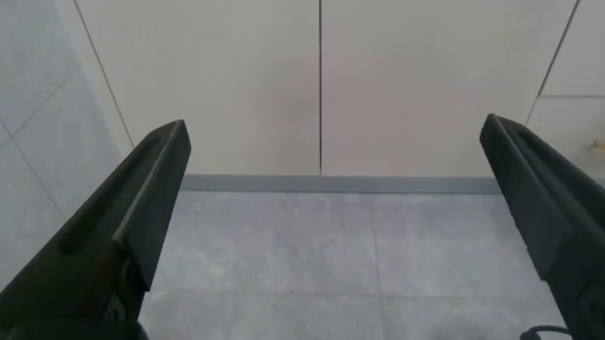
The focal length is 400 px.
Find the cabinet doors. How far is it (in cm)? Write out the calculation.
Location: (430, 34)
Opposite edges: (323, 51), (554, 51)
Apparent span = 554 - 323 = 231 px
Real span ≈ 41.1 cm
Depth = focal length * real span / apparent span = 400 * 41.1 / 231 = 71.2 cm
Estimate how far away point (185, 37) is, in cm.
70.2
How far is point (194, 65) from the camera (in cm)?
73.9
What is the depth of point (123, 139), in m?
0.862
